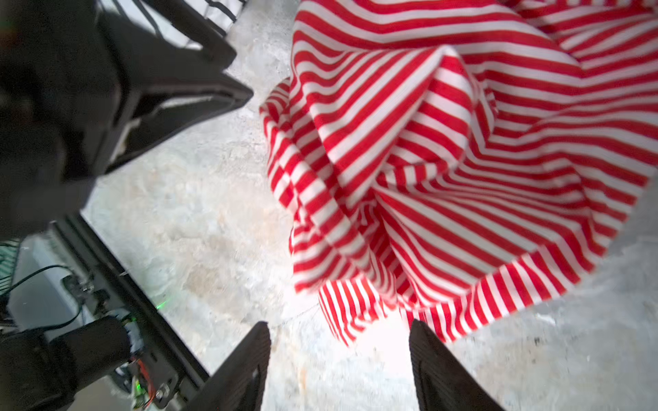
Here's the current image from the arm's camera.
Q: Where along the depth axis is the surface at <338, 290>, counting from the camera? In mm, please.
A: 164 mm
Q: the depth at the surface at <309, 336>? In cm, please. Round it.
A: 22 cm
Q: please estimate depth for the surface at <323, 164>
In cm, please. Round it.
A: 11 cm
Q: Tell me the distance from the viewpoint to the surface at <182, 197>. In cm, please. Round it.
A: 26 cm
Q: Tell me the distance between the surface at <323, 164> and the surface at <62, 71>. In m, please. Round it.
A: 0.08 m
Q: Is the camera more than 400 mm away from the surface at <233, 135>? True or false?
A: false
